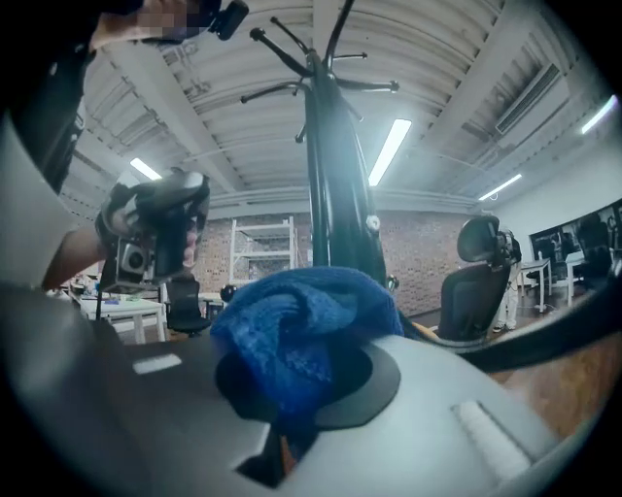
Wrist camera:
What's the z-distance of the cloth near (305, 331) from the camera (m)?
roughly 0.07 meters
How long would a straight line from the spot at pixel (227, 260) to the cloth near (305, 331) be (m)?
roughly 3.19 meters
Seen from the camera, which is farther off, the spot at pixel (192, 304) or the spot at pixel (227, 260)?
the spot at pixel (227, 260)
Give the 3D distance separating the spot at pixel (215, 273) and the spot at pixel (270, 254). Use m.
roughly 1.51 meters
Depth reading at the spot at pixel (270, 254) (m)?
roughly 2.19 meters
in the picture how much farther away the spot at pixel (287, 196) is than the spot at pixel (242, 227)
Use m.
roughly 0.55 meters
How far from the spot at pixel (305, 227) is the spot at pixel (242, 227) (m)?
roughly 1.20 meters
